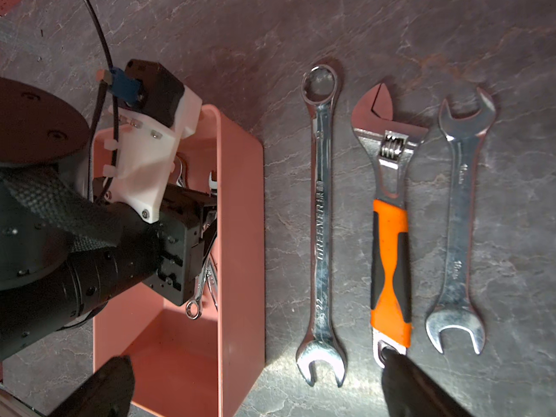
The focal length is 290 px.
<question>The spot at pixel (186, 64) vs the spot at pixel (318, 114), which is nearer the lens?</question>
<answer>The spot at pixel (318, 114)</answer>
<question>The spot at pixel (90, 203) vs the spot at pixel (52, 177), which is nearer the lens?</question>
<answer>The spot at pixel (52, 177)</answer>
<question>The spot at pixel (509, 368) vs the spot at pixel (244, 106), which is nearer the lens?</question>
<answer>The spot at pixel (509, 368)</answer>
<question>If you measured straight from the spot at pixel (244, 106) to the spot at pixel (318, 114) with a ruler, what would you get? [centimeters]</question>
<answer>8.4 centimeters</answer>
<question>What's the distance to the spot at pixel (474, 262) from the camera position? [centimeters]</question>
<answer>21.9 centimeters</answer>
<question>What distance separates the spot at pixel (186, 64) from the spot at pixel (509, 368)? [centimeters]</question>
<answer>39.2 centimeters</answer>
<question>What is the distance between the spot at pixel (474, 262) and the spot at pixel (90, 203), measured point to point? [centimeters]</question>
<answer>24.7 centimeters</answer>
